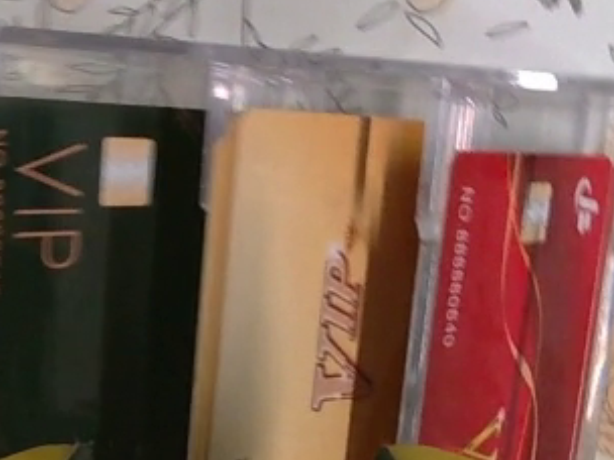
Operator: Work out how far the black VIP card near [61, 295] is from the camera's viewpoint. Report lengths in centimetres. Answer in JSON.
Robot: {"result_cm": 11.8}
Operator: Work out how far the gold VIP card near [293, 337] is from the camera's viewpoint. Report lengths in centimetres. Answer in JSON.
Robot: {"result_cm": 13.1}
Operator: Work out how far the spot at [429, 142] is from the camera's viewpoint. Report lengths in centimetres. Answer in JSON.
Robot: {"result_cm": 12.7}
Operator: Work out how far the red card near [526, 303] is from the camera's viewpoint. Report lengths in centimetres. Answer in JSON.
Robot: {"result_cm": 15.1}
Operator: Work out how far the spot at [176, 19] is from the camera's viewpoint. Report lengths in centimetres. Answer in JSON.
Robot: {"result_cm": 16.8}
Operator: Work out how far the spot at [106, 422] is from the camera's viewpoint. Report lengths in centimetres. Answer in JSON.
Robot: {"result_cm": 12.4}
